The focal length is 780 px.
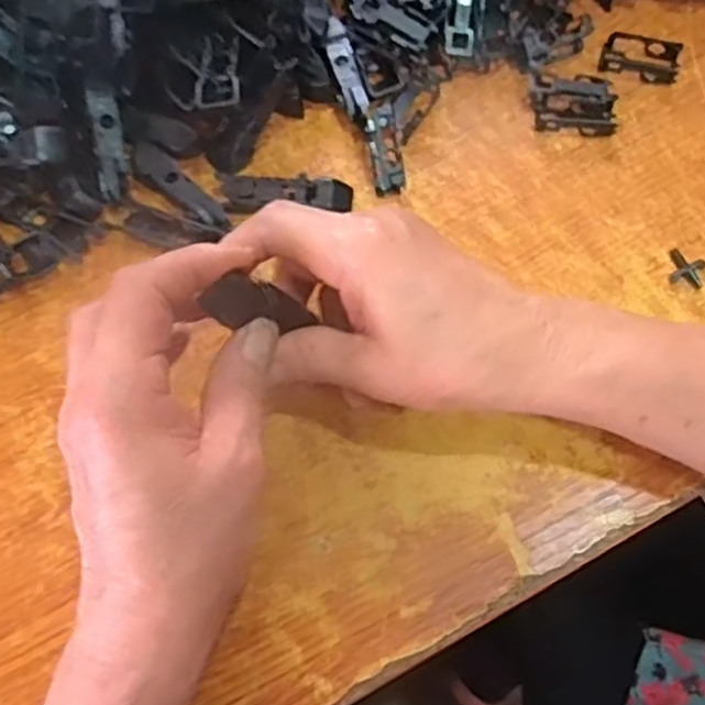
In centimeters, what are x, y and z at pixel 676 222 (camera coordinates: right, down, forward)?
(15.7, -6.2, 36.6)

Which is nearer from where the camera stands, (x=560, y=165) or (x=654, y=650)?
(x=560, y=165)

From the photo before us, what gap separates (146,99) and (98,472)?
0.217 metres

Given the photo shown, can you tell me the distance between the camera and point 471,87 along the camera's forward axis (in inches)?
15.98

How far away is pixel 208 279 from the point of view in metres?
0.283

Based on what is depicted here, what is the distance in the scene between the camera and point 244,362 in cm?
29.4

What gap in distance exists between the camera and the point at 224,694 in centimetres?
30.7

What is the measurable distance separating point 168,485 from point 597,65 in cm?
30.8

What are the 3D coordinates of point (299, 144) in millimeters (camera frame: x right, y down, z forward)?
(-25, -106, 403)

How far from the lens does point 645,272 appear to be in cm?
35.7

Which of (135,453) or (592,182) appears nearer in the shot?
(135,453)

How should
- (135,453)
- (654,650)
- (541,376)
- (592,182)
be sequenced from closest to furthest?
(135,453) < (541,376) < (592,182) < (654,650)

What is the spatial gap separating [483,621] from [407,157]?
0.734 ft

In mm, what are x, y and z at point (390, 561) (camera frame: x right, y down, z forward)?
(17, 86, 320)

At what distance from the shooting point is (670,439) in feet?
0.933

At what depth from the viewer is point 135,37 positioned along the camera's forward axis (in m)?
0.391

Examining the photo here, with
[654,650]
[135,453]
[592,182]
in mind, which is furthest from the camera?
[654,650]

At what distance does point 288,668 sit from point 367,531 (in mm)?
61

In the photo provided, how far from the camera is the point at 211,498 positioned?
0.845 ft

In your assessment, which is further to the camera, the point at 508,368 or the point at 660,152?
the point at 660,152

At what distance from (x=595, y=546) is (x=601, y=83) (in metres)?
0.227

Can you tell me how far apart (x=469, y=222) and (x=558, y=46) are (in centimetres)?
11.5

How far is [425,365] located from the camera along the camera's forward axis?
281mm
